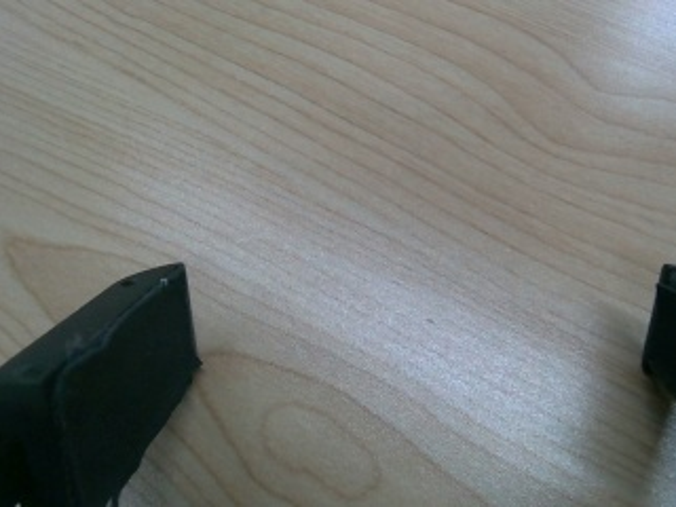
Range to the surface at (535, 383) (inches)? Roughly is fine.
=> 4 in
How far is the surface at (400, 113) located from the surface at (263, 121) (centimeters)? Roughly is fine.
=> 4 cm
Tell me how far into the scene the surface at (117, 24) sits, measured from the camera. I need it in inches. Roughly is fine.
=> 6 in
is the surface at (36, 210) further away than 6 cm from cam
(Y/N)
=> Y
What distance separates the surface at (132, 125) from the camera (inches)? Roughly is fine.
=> 5 in
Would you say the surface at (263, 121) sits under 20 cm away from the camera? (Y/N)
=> Y
